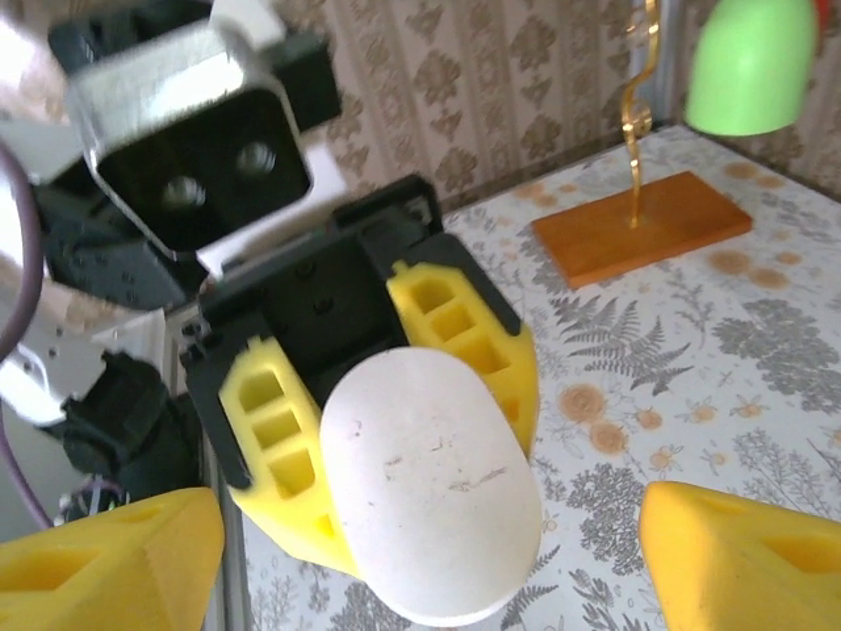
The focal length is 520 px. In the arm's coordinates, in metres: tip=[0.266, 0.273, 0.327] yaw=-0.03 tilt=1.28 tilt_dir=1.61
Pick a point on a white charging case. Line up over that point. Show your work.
White charging case: pixel (427, 500)
Where the gripper would land: (442, 536)
Error right in the picture ≈ -0.002 m
Error up in the picture ≈ 0.007 m
Picture right, in the arm's axes = (cos(yaw), sin(yaw)) = (cos(-0.03), sin(-0.03)) = (1.000, -0.030)
Picture up, in the arm's axes = (-sin(yaw), cos(yaw)) = (0.030, 1.000)
Move = error right × picture right + error up × picture up = -0.002 × (1.000, -0.030) + 0.007 × (0.030, 1.000) = (-0.002, 0.007) m
Target = tip + move = (0.266, 0.273) + (-0.002, 0.007) = (0.264, 0.280) m
Distance to move = √((-0.002)² + 0.007²) = 0.007 m
Lined up before moving (within 0.02 m)? 0.007 < 0.02, so yes
